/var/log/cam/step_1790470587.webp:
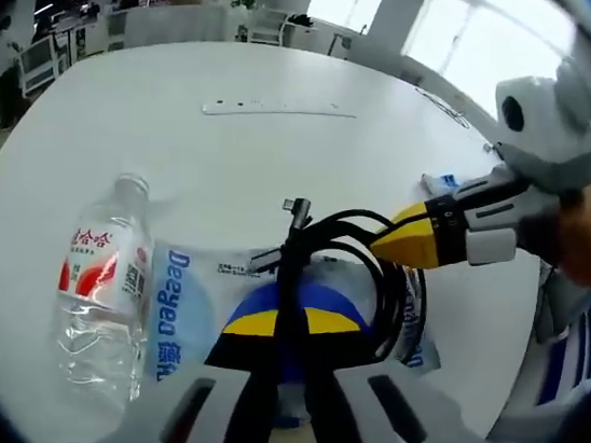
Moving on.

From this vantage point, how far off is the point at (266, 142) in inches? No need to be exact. approx. 11 inches
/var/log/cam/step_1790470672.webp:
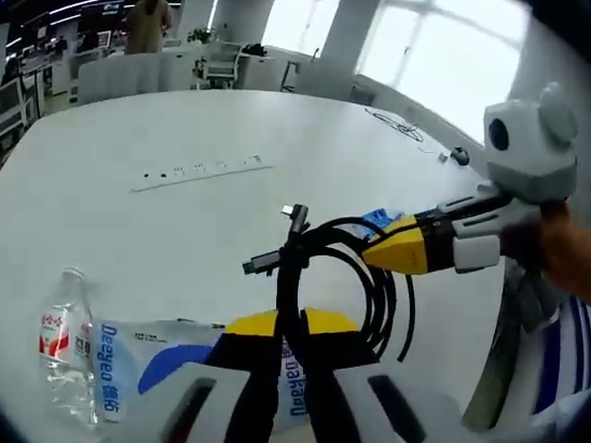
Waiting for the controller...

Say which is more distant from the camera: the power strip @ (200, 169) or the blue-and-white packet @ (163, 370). the power strip
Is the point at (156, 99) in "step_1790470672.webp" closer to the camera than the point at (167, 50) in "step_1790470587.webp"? no
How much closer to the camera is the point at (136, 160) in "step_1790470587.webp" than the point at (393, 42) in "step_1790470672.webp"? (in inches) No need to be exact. 63 inches
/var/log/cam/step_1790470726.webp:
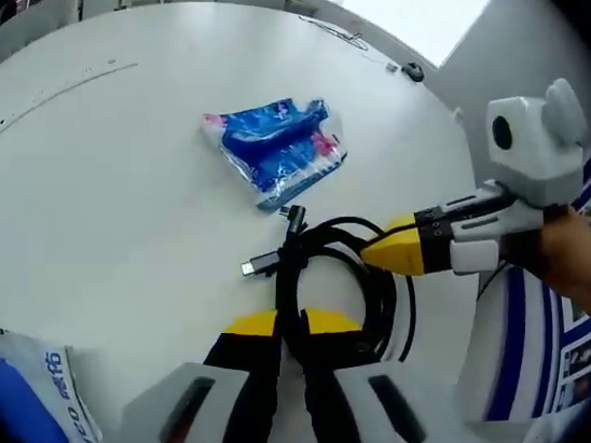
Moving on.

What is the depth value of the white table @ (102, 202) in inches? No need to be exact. approx. 5 inches
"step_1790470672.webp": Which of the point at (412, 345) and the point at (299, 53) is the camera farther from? the point at (299, 53)
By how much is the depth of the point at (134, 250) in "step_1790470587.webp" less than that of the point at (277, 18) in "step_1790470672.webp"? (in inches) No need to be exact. 109 inches
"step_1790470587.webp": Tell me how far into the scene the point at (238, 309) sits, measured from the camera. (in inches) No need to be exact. approx. 5 inches
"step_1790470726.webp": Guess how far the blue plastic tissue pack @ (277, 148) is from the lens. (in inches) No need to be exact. approx. 7 inches
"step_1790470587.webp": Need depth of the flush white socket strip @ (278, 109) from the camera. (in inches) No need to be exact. approx. 13 inches
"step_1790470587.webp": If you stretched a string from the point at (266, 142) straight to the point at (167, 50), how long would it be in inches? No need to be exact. approx. 23 inches
